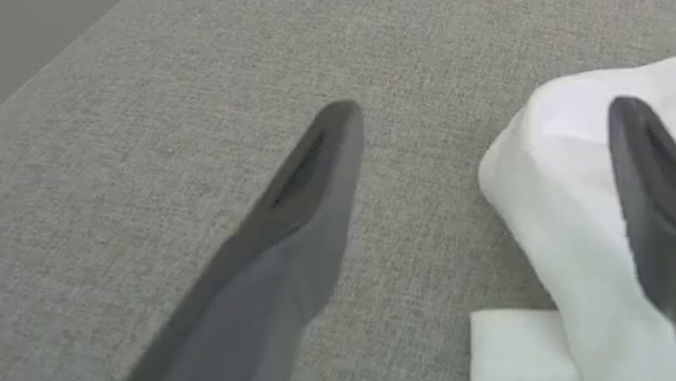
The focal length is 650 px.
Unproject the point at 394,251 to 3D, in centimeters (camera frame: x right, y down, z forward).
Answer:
(1.6, 1.7, 19.3)

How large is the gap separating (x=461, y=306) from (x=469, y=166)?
48 millimetres

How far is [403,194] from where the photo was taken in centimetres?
20.5

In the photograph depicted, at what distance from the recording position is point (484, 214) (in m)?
0.197

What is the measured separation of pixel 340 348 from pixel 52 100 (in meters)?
0.142

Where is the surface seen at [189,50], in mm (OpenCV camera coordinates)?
(-57, -55, 259)

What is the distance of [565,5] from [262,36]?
0.412 feet

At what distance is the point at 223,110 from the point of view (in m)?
0.235

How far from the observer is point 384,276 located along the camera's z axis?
188mm

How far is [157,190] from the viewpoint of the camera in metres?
0.217

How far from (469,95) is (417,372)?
10.0cm

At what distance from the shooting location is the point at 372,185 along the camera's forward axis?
0.682ft

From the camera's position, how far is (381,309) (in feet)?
0.600

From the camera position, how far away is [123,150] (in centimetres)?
22.9

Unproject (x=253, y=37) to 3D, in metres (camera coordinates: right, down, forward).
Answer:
(-0.034, -0.061, 0.260)

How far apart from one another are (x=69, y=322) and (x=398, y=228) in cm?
9.0

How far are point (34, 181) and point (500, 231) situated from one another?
5.75 inches

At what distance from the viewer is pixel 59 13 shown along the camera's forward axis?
34.23 inches
